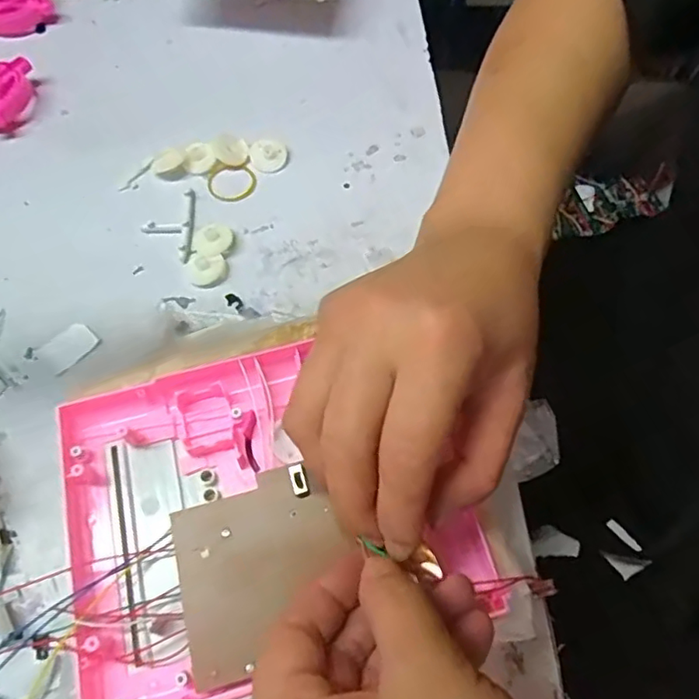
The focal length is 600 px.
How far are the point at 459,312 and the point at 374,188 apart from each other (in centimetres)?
20.0

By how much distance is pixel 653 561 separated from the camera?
32.2 cm

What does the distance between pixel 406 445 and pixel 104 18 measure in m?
0.423

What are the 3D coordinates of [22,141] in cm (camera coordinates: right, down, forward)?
(-21.3, -13.6, 39.2)

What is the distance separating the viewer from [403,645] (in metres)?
0.170

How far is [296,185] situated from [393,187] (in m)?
0.060

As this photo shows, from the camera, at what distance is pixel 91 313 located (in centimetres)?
33.5

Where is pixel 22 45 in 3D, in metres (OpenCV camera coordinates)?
(-0.235, -0.218, 0.430)

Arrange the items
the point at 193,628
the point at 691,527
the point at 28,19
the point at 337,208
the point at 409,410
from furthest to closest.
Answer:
the point at 28,19 → the point at 337,208 → the point at 691,527 → the point at 193,628 → the point at 409,410

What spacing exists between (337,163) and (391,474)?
24.2cm

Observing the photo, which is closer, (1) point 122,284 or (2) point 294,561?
(2) point 294,561

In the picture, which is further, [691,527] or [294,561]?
[691,527]

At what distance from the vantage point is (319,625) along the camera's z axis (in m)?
0.203

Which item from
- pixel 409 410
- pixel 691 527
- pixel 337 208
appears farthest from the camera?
pixel 337 208

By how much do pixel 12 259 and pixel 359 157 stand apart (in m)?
0.216

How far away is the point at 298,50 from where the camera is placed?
423mm

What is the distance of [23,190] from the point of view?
37.1cm

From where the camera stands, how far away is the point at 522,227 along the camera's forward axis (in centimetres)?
25.0

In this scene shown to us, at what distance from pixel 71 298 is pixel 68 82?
0.576ft

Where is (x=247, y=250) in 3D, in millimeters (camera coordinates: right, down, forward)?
(-60, -58, 355)

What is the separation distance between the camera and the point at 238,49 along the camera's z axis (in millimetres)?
425

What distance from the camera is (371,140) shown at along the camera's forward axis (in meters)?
0.390

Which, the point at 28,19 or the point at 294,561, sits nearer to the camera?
the point at 294,561
